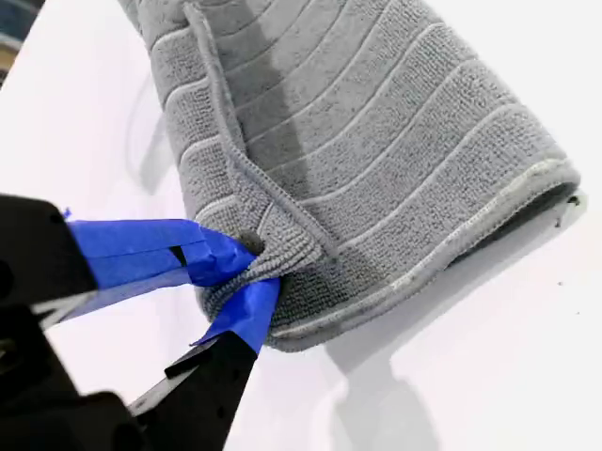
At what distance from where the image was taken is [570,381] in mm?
134

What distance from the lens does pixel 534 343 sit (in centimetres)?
14.1

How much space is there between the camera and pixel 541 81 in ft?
0.474

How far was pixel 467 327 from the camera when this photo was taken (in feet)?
0.504

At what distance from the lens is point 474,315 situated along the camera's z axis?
6.02 inches

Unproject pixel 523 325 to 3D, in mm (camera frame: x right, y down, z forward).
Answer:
(74, 34, 144)

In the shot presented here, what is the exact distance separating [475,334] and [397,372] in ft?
0.110

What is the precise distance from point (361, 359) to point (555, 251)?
0.082 m

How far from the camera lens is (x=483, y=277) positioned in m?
0.150

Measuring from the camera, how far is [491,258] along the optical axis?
0.489 ft

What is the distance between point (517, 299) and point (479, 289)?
0.013 m

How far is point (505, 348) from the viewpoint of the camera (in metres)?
0.147

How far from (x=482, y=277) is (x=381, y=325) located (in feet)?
0.141

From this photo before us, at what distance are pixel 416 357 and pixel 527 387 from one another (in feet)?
0.124

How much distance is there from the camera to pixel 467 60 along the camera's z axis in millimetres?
147

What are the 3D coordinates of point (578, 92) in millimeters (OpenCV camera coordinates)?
(88, -43, 137)

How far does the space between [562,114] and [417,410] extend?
4.55 inches

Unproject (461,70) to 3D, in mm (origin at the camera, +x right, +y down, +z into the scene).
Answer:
(54, -53, 148)
